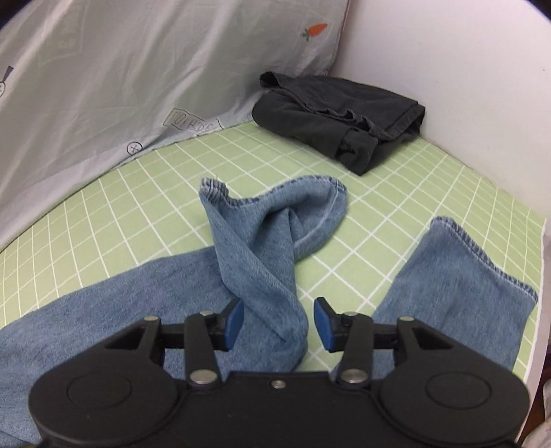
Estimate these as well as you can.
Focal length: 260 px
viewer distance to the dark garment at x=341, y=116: 37.1 cm
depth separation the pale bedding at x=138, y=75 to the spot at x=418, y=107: 13.5 cm
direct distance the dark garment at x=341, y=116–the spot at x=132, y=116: 35.9 cm
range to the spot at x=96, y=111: 30.5 cm
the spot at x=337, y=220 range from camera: 29.4 cm
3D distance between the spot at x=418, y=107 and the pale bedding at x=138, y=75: 55.0 cm
